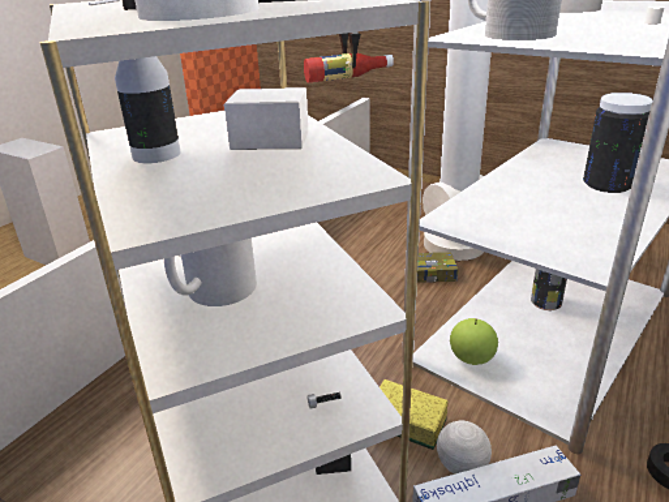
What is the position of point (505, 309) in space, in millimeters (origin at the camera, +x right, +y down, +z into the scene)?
(307, 105, 998)

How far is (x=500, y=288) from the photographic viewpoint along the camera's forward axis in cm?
105.5

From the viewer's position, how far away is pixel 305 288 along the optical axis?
0.564m

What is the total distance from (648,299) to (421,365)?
0.462m

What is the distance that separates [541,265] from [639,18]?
35.0cm

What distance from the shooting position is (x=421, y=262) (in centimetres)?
110.3

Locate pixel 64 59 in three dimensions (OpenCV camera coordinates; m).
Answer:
(-0.156, -0.111, 0.298)

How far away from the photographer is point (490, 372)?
0.861 metres

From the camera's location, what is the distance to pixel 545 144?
1.027 m

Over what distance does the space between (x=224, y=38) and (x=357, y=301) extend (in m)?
0.295

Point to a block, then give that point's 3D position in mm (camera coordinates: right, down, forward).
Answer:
(266, 119), at (-67, -128, 515)

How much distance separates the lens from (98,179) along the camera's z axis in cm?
47.9

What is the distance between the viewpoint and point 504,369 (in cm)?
86.5

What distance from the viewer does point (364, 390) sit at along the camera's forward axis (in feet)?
2.065

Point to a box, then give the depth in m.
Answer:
(494, 492), 0.646 m

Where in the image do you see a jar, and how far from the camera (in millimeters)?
[616, 141], 789 millimeters

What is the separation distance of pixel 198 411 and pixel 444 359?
43.3 cm
